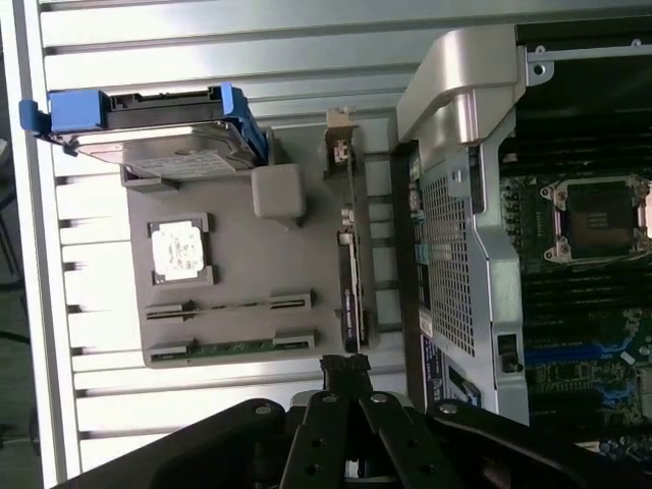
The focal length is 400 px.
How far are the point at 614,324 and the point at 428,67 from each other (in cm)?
29.7

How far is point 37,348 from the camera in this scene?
368 millimetres

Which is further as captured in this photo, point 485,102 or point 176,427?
point 176,427

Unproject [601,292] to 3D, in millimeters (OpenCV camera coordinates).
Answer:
(249, 39, 357)

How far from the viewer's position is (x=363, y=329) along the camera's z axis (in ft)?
0.966

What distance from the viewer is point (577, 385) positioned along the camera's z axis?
0.360 m

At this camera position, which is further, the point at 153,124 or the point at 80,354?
the point at 80,354

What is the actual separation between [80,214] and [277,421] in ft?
1.156

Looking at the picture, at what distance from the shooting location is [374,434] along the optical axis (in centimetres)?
9.3

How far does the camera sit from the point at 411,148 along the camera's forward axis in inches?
13.08

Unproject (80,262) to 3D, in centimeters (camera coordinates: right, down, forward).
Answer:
(-22.7, 1.2, 37.1)

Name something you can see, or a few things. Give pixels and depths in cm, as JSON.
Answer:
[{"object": "expansion card", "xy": [349, 254], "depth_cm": 29.1}, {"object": "hard drive", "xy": [162, 139], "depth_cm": 22.4}]

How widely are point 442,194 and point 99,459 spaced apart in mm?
389

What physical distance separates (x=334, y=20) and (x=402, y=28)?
0.211ft

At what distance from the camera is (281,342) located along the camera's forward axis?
1.131 ft

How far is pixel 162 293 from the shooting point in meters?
0.357

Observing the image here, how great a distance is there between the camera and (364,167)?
1.219ft

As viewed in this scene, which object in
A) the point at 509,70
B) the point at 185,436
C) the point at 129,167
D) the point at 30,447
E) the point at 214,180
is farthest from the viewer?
the point at 30,447
